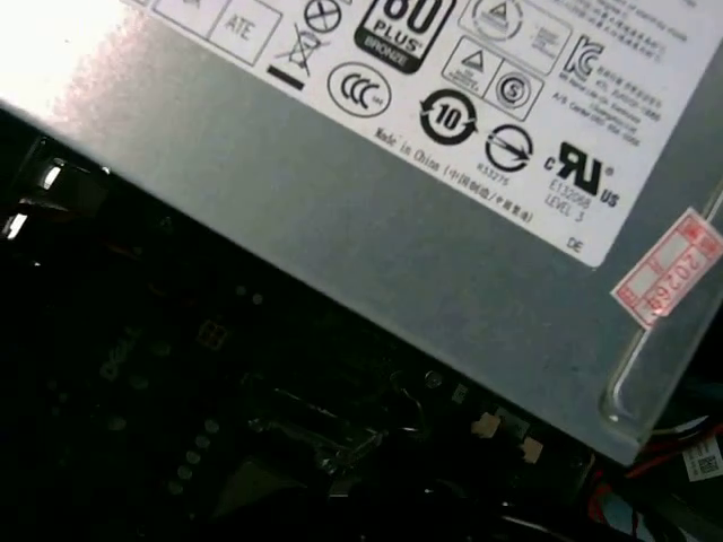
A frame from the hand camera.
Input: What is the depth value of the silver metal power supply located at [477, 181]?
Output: 5.4 cm.
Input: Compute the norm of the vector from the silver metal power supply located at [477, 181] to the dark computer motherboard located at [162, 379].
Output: 17.9 cm.
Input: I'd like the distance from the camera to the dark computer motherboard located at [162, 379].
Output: 19.2 cm.
